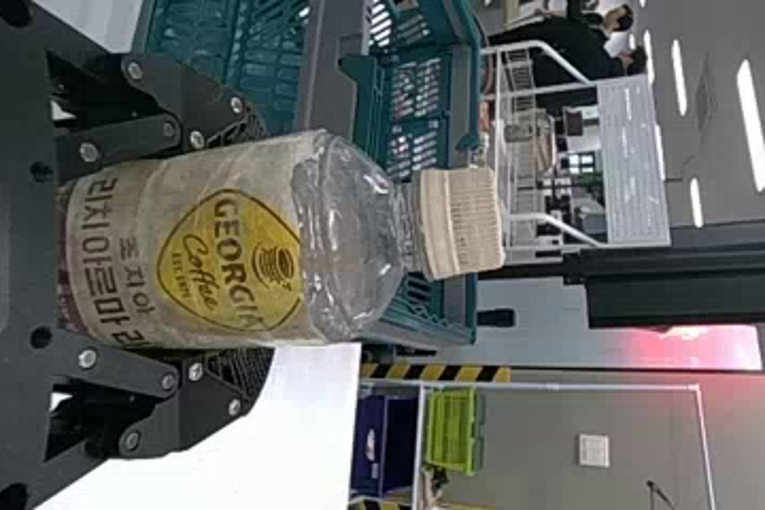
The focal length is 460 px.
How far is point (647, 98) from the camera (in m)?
1.68
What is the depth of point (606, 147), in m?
1.67
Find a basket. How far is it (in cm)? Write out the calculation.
Position in the image: (455, 415)
Endpoints: (455, 392), (455, 470)
Size in the image = 470 - 392 = 78 px
Actual size: about 30.6 cm
Depth = focal length * actual size / size in the image = 460 * 30.6 / 78 = 180.5 cm
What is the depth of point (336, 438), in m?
0.71
